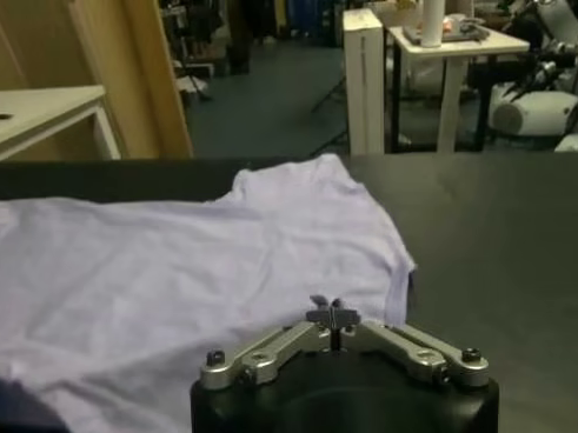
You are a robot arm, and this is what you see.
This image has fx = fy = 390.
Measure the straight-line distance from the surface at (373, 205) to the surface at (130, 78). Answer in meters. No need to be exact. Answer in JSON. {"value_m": 2.2}
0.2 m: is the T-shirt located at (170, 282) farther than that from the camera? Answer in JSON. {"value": true}
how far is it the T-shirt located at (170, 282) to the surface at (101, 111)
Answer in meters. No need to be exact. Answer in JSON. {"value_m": 1.1}
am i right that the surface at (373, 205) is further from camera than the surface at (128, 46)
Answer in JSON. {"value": false}
